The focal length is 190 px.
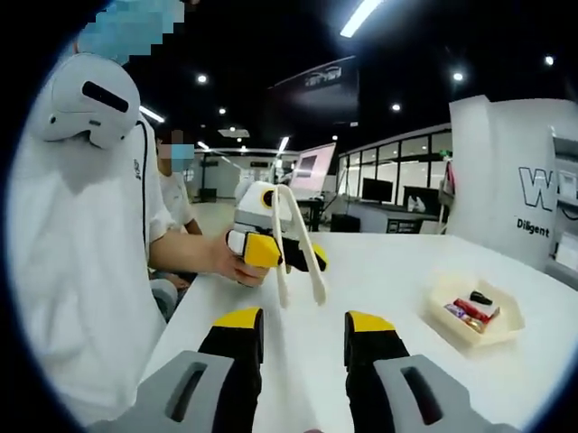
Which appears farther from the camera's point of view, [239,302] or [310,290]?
[310,290]

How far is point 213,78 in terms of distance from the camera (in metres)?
2.231

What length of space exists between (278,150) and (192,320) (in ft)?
16.429

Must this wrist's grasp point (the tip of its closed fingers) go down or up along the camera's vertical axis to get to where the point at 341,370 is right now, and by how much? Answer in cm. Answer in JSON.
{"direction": "down", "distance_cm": 9.1}

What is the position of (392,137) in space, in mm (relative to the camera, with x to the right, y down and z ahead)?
(2134, -2064, 3751)

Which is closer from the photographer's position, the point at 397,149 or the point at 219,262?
the point at 219,262

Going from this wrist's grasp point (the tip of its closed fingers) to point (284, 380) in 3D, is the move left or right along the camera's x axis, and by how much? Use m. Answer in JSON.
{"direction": "left", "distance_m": 0.026}

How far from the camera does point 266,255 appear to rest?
0.147 m

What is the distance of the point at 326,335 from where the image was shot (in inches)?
8.08

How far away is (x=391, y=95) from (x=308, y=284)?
3598 mm

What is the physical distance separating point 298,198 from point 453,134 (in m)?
2.635

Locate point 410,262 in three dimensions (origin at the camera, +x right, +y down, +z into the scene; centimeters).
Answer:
(30.1, 10.2, 45.7)

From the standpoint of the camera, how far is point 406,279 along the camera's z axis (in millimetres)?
360

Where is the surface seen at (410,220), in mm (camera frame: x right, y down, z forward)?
(1343, -64, 2072)

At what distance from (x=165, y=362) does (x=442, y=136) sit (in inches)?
161.50

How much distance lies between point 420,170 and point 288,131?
11.681 ft

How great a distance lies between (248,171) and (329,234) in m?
4.565

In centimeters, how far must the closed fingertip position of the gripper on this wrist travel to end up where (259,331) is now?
5.6

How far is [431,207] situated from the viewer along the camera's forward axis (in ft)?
7.375

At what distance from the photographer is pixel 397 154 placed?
3895 mm

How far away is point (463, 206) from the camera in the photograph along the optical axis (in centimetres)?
177.2

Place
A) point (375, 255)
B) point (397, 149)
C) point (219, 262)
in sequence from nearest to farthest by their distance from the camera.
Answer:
point (219, 262) < point (375, 255) < point (397, 149)

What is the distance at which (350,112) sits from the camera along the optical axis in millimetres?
615

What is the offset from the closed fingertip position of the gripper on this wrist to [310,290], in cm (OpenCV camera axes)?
(0.5, 5.5, 18.7)

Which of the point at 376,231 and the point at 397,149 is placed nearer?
the point at 376,231

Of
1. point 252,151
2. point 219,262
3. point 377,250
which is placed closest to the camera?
point 219,262

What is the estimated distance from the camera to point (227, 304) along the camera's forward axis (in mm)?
247
